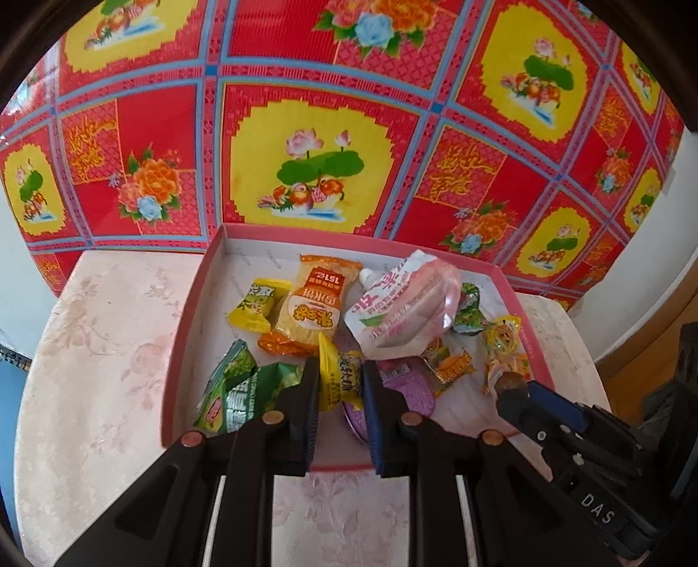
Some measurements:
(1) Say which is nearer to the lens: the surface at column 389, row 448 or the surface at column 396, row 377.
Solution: surface at column 389, row 448
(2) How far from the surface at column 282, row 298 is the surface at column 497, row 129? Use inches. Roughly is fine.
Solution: 8
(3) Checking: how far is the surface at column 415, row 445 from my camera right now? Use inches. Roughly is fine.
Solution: 3
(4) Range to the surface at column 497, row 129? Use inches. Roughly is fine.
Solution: 6
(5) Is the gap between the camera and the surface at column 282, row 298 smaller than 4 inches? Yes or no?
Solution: No.
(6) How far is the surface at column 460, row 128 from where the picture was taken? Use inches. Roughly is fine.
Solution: 6
